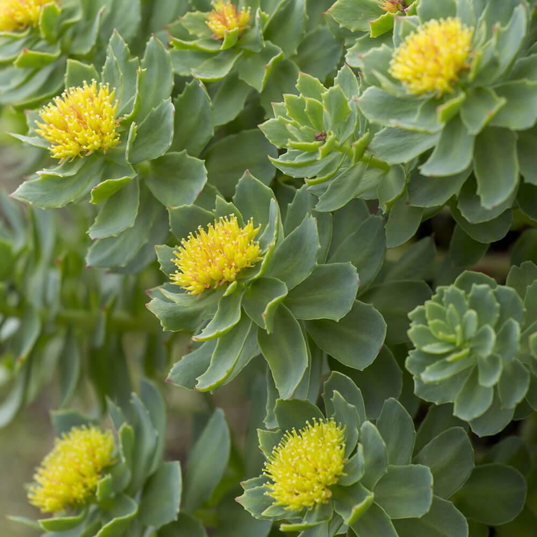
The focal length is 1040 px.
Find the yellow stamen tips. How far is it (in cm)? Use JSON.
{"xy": [306, 465], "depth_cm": 28.3}
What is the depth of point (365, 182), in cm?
30.1
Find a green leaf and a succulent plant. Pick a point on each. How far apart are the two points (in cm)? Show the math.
Green leaf: pixel (206, 462), depth ≈ 35.4 cm
Succulent plant: pixel (258, 289), depth ≈ 30.0 cm
Difference in the image plane ≈ 6.3 cm
Depth difference = 35.4 − 30.0 = 5.4 cm
Straight-line distance = √(difference in the image plane² + depth difference²) = √(6.3² + 5.4²) = 8.3 cm
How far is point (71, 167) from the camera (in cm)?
31.7
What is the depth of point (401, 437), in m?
0.29
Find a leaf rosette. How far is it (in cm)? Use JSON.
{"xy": [119, 151], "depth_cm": 31.9}
